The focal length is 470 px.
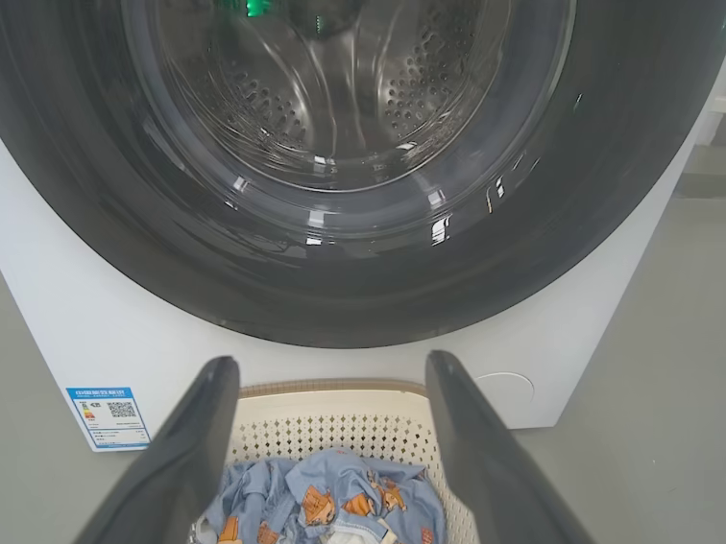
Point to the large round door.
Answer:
(68, 189)

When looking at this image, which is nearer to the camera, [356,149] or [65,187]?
[65,187]

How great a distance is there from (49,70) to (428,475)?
50.1cm

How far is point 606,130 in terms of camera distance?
0.339 m

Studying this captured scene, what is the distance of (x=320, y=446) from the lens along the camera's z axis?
0.540m

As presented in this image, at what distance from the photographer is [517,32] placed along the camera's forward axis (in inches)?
13.48

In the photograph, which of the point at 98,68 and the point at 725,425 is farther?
the point at 725,425

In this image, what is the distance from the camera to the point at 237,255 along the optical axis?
378 millimetres

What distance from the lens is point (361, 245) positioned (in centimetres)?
40.6

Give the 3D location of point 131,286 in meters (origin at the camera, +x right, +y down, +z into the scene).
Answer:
(-0.202, 0.013, 0.406)

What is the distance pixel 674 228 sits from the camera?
1.135 meters

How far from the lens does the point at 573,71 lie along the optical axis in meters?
0.327

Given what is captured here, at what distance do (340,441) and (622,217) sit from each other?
36.2cm

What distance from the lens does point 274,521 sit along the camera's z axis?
1.529ft

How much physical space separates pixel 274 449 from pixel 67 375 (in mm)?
227

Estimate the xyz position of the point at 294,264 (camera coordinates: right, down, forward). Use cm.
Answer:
(-5.7, -0.6, 39.1)

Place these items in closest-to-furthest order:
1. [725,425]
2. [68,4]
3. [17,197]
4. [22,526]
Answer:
[68,4]
[17,197]
[22,526]
[725,425]

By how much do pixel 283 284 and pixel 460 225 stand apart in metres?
0.153

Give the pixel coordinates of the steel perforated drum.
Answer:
[326, 92]
